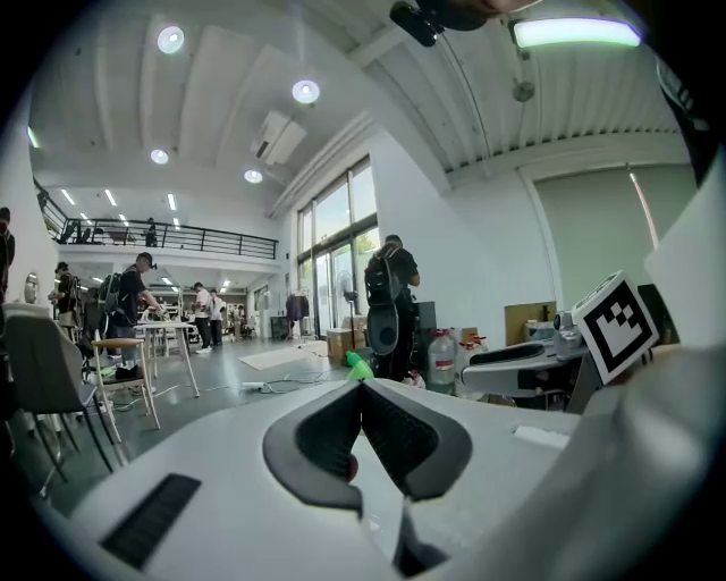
**Question:** Quick one: the spot at pixel (x=491, y=153) or the spot at pixel (x=220, y=292), which is farther out from the camera?
**Answer:** the spot at pixel (x=220, y=292)

**Question:** Quick one: the spot at pixel (x=306, y=259) or the spot at pixel (x=428, y=156), which is farther out from the camera?
**Answer:** the spot at pixel (x=306, y=259)

**Question:** Quick one: the spot at pixel (x=433, y=316) or the spot at pixel (x=229, y=272), which is farther out from the camera?
**Answer:** the spot at pixel (x=229, y=272)

**Question:** distance from camera to the spot at pixel (x=453, y=186)? Round it.
**Answer:** 2.0 m

**Question:** How distant is the spot at pixel (x=433, y=316) from the spot at pixel (x=229, y=272)? Round it.
**Answer:** 6.2 m

**Question:** The spot at pixel (x=491, y=153) from the spot at pixel (x=428, y=156), distance? Round it.
**Answer:** 1.0 m

